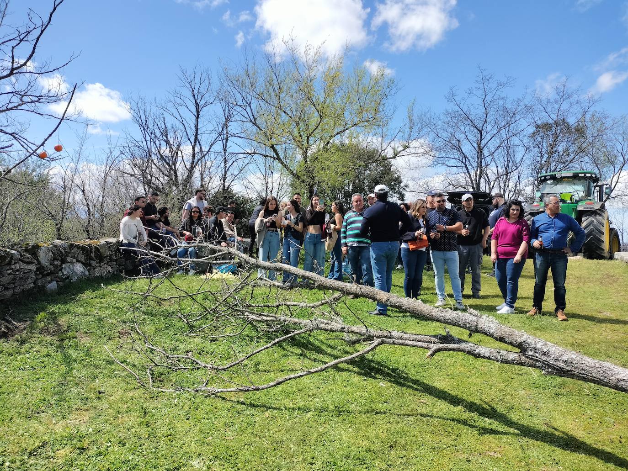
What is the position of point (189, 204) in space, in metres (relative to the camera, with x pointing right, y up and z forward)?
(-2.81, 0.69, 8.56)

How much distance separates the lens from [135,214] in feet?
23.9

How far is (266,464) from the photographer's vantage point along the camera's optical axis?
104 inches

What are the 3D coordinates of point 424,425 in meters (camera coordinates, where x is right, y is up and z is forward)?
(0.90, -1.55, 3.10)

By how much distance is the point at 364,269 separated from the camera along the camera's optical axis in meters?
5.79

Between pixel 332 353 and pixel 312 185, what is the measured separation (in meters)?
11.3

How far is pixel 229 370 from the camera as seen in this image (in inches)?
159

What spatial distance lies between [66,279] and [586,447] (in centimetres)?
742

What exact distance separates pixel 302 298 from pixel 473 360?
2768 millimetres

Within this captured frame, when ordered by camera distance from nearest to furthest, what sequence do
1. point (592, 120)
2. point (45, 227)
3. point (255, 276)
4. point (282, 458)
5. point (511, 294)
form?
point (282, 458) < point (511, 294) < point (255, 276) < point (45, 227) < point (592, 120)

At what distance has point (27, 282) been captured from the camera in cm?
582

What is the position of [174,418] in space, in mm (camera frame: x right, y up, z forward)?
(-1144, -1503, 3121)

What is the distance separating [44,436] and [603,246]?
12675 mm

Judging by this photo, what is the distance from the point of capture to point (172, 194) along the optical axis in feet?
45.9

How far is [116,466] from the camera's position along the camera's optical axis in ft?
8.41

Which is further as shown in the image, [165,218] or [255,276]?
[165,218]

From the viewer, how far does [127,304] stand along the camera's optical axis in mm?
5832

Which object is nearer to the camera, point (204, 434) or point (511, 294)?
point (204, 434)

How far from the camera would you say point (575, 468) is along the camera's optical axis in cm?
262

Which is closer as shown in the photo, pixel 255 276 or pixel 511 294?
pixel 511 294

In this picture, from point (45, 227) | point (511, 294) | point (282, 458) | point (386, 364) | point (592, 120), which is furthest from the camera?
point (592, 120)

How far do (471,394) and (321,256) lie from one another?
4382mm

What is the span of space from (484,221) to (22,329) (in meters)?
7.26
